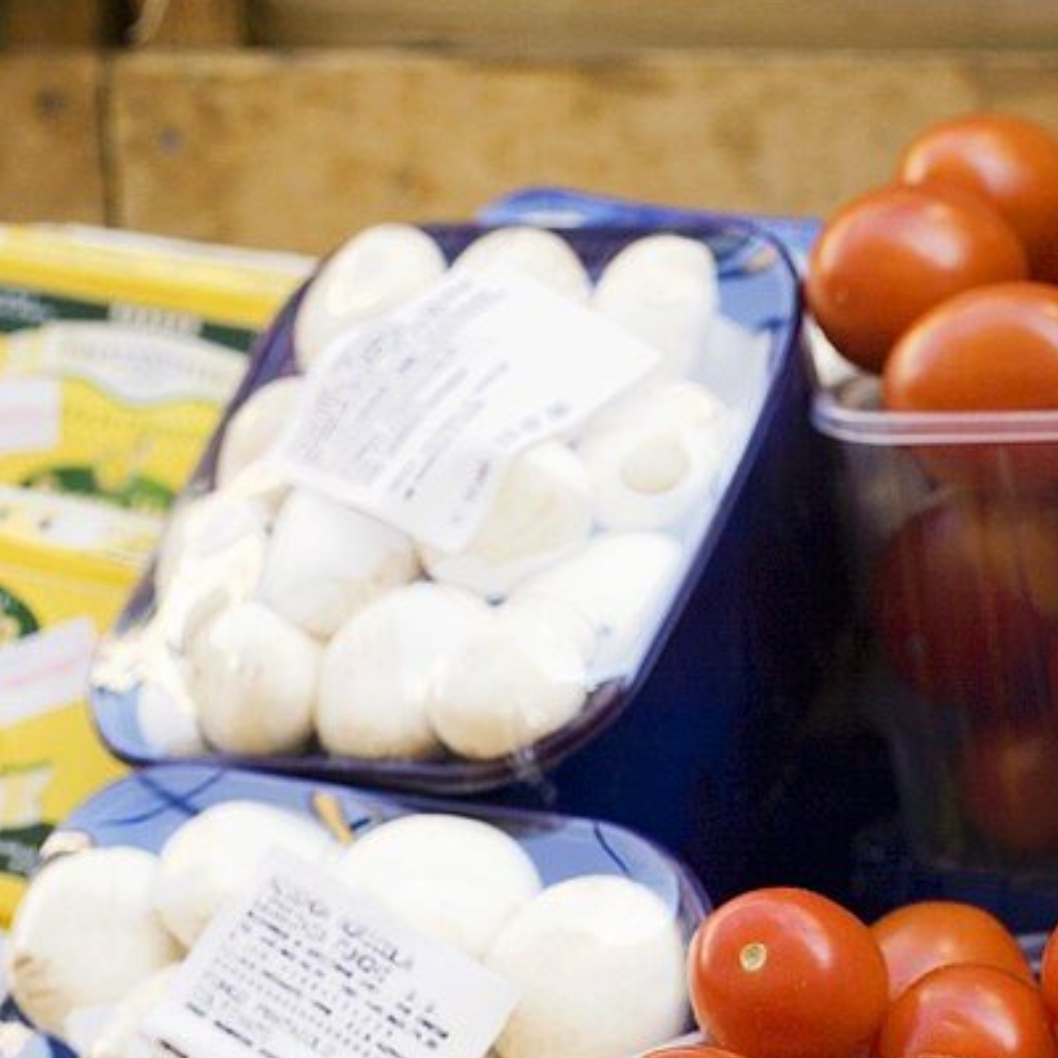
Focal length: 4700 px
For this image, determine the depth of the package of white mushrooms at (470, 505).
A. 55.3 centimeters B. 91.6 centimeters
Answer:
B.
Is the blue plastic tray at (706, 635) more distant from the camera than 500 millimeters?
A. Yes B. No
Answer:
A.
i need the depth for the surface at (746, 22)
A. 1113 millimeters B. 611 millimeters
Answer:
A.
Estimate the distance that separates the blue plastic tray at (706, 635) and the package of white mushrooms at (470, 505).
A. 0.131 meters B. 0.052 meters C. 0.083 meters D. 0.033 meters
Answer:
B.
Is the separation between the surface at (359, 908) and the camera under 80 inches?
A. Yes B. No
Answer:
A.
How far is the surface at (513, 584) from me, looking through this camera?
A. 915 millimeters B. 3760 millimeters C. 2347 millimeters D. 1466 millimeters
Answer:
A.
